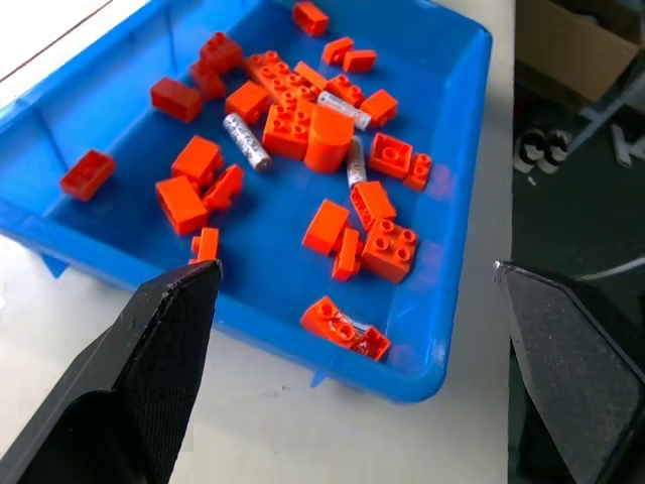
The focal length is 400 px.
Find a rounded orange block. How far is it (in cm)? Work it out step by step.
Position in the image: (333, 128)
Edge pixels: (323, 172), (335, 111)
Span in the image = sqrt((335 - 323)^2 + (172 - 111)^2) = 62 px
Physical span: about 4.3 cm
Distance = focal length * physical span / span in the image = 400 * 4.3 / 62 = 27.7 cm
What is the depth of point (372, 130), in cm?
32.2
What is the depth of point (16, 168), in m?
0.19
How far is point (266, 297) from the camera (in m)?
0.23
